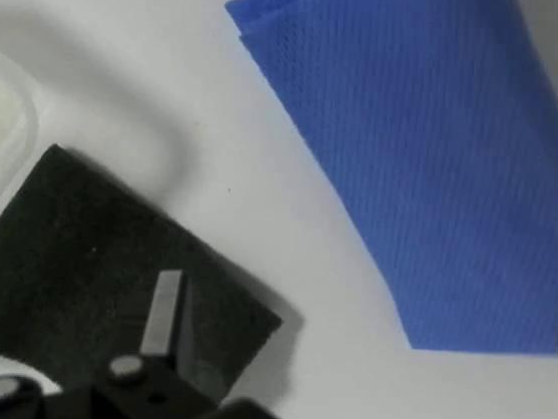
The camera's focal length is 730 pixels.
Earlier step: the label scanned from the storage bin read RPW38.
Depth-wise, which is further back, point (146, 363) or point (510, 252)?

point (510, 252)

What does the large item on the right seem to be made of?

It seems to be made of thin, textured fabric.

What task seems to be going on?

The gripper seems to be picking up or placing the flat square piece, though one photo can't confirm it.

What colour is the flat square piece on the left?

Black or very dark grey

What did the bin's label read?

The bin's label read RPW38.

